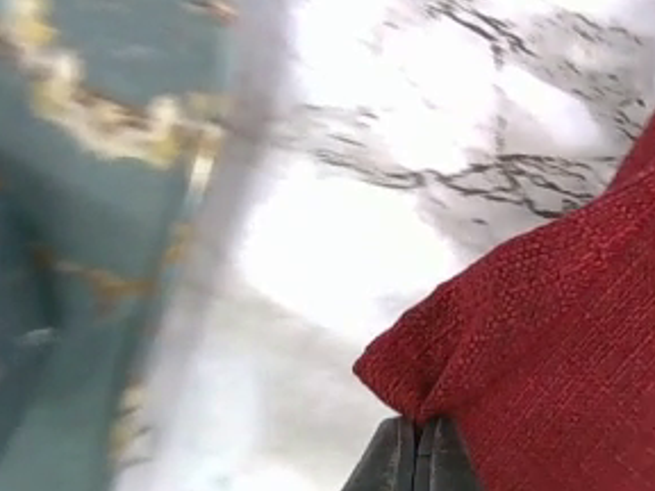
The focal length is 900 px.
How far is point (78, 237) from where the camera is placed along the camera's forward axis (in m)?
0.195

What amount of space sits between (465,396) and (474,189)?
0.147ft

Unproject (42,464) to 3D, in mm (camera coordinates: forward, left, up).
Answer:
(212, 65, -51)

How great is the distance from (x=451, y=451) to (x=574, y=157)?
0.070m

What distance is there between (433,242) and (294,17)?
50 mm

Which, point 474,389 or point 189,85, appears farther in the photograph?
point 189,85

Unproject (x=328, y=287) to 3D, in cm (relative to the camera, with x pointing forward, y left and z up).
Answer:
(18.8, -0.1, -0.9)

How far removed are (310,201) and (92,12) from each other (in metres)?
0.054

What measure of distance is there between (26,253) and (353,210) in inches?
2.67

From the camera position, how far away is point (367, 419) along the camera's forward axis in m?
0.195

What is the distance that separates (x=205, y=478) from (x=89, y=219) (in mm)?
65

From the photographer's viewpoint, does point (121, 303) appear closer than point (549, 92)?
No

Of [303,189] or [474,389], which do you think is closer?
[474,389]

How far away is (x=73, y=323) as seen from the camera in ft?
0.659

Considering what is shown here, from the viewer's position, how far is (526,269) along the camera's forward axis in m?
0.148

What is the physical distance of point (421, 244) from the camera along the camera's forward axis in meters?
0.180

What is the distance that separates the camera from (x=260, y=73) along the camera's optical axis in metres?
0.179

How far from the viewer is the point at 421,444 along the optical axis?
0.424ft

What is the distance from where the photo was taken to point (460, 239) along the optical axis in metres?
0.178

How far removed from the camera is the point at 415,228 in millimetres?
180

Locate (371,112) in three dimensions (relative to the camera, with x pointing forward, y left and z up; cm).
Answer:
(17.6, -0.9, 2.5)
